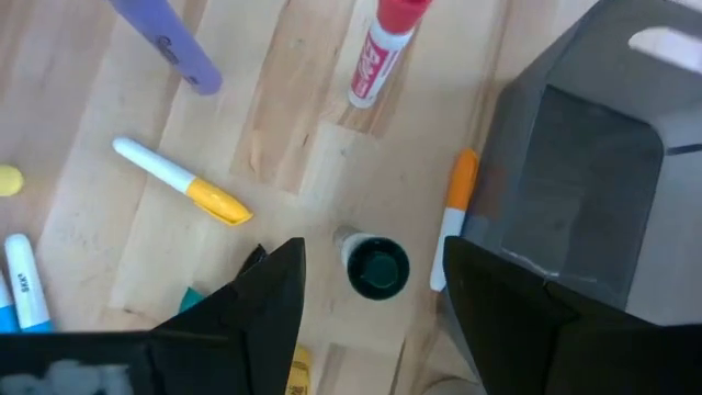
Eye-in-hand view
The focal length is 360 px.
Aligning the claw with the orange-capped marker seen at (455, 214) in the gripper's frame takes 5.4cm to the right and 3.1cm down.
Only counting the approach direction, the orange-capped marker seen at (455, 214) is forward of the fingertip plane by 10.4cm.
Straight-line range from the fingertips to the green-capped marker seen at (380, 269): 0.8cm.
